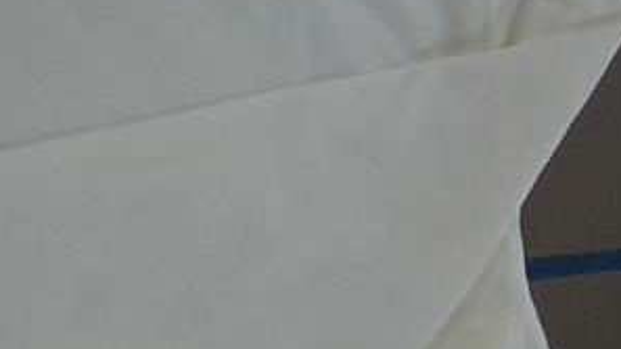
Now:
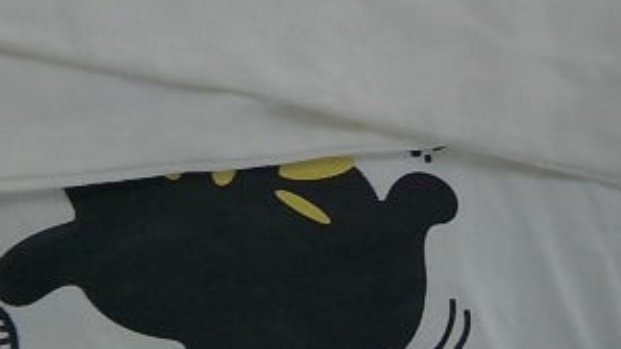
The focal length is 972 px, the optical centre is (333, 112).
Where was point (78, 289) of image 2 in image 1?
out of view
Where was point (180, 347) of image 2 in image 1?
out of view
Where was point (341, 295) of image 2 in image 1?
out of view
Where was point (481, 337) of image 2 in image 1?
out of view
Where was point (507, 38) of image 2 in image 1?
out of view
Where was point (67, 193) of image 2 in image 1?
out of view
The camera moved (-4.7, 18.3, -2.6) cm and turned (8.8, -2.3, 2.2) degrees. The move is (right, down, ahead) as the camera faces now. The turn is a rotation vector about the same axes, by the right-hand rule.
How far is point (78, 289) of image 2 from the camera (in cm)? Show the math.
Match in image 1: out of view, so can't triangulate
Estimated depth ≈ 30.1 cm
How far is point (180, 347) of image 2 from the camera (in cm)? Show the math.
Match in image 1: out of view, so can't triangulate
Estimated depth ≈ 31.3 cm
